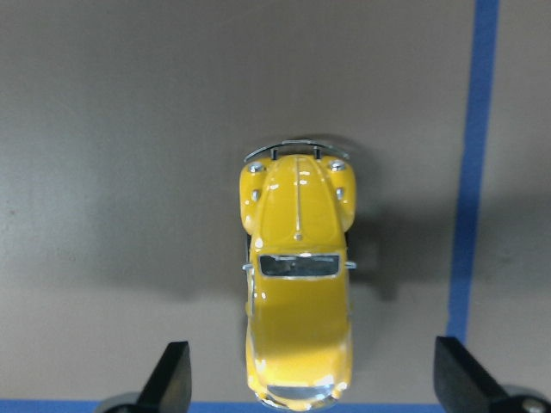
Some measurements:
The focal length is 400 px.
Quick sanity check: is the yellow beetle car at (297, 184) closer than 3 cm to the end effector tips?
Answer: nope
